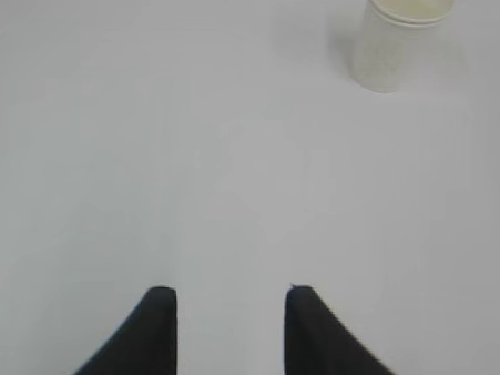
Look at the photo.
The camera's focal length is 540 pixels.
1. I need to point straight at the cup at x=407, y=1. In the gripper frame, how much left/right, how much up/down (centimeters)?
right by 15.5 centimeters, up by 4.9 centimeters
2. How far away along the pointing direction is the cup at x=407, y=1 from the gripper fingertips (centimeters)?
39.8 centimeters
